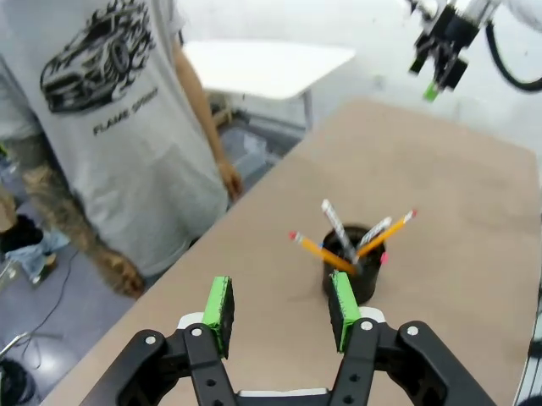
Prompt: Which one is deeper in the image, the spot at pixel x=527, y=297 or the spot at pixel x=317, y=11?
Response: The spot at pixel x=317, y=11.

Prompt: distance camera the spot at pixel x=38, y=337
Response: 1.225 metres.

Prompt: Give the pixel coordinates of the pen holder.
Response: x=367, y=278

